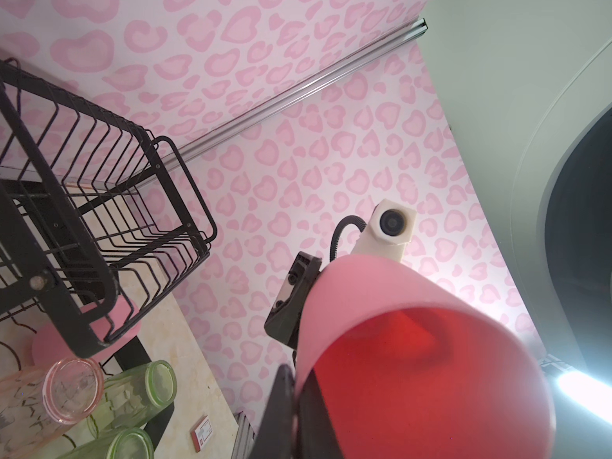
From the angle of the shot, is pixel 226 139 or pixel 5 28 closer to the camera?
pixel 5 28

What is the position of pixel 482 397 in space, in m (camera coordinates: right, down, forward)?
(0.068, 0.061, 0.105)

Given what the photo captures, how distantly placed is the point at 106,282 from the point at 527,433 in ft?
0.678

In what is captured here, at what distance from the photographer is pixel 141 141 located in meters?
0.383

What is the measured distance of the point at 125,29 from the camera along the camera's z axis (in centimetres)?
33.1

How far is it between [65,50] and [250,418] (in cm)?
93.8

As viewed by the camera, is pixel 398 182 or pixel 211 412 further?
pixel 398 182

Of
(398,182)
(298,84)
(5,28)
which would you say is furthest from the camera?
(398,182)

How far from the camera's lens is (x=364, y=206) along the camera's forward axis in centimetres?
81.2

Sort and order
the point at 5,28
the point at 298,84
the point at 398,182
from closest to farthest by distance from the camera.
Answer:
the point at 5,28
the point at 298,84
the point at 398,182

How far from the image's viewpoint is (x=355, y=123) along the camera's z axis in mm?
788

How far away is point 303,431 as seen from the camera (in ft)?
0.212

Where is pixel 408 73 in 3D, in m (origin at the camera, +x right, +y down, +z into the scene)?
(0.299, -0.427, 0.787)

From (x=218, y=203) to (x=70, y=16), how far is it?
517mm

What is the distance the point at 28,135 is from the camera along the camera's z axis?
0.141 metres

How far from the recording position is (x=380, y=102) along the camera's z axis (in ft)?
2.585

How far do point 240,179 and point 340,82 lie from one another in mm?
396

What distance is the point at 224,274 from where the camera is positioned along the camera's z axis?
0.794 m

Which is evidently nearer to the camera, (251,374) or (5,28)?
(5,28)

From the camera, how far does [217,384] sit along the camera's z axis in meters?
0.736

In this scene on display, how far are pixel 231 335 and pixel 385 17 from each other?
0.922 m

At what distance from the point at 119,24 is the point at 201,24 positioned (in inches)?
4.46

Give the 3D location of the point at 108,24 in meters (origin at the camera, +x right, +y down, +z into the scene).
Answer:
(-0.245, -0.237, 0.312)
